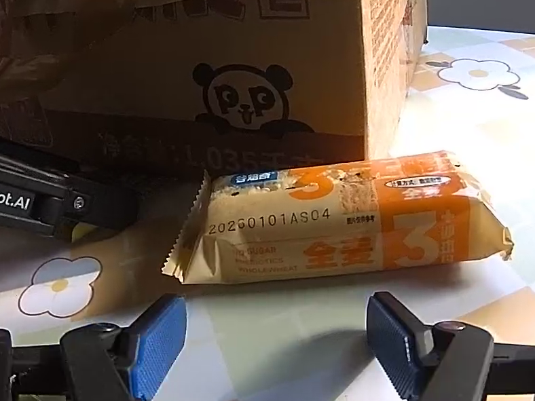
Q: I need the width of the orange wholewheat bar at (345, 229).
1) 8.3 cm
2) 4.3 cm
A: 2) 4.3 cm
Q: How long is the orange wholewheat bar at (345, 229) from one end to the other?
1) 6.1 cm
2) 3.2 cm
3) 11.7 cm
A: 3) 11.7 cm
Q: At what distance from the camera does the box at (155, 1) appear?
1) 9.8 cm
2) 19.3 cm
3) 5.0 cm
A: 2) 19.3 cm
